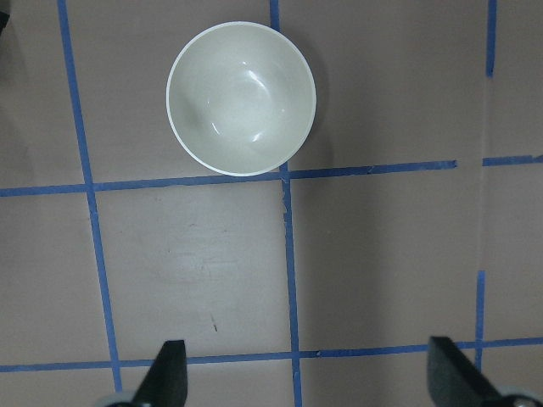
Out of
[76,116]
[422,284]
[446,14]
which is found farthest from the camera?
[422,284]

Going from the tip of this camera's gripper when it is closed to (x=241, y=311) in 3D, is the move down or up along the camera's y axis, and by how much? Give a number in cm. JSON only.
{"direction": "down", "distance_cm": 8.2}

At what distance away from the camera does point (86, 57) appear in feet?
1.505

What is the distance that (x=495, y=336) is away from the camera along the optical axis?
1.684ft

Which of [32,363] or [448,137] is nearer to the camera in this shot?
[448,137]

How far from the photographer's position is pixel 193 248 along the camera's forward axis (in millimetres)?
500

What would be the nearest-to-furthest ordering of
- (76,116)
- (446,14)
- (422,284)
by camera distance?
(446,14)
(76,116)
(422,284)

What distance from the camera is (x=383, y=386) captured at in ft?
1.739

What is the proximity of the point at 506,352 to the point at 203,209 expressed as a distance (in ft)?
1.443

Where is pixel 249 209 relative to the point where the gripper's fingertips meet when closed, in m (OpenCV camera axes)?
(-0.043, -0.052, 0.330)

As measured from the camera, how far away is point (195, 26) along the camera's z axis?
1.496 feet

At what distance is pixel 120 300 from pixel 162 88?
276 millimetres

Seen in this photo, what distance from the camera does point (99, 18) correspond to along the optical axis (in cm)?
45.1

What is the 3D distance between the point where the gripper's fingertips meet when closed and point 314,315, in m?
0.366

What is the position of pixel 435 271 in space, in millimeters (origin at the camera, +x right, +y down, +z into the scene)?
(205, 85, 499)

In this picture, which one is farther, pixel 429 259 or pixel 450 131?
pixel 429 259

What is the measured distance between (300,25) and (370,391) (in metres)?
0.476

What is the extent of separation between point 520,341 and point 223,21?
551 millimetres

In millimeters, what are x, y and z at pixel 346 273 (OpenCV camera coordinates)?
(93, 87, 501)

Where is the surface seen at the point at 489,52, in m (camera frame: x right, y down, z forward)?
(0.247, -0.175, 0.449)

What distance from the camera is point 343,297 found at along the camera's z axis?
1.665 ft

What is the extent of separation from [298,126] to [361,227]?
0.153 metres

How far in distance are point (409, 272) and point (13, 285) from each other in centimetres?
51.2

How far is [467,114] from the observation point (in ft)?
1.513

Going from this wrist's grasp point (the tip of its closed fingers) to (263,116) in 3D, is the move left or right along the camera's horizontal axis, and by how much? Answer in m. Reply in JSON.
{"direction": "left", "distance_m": 0.025}

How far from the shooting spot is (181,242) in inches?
19.61

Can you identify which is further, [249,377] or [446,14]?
[249,377]
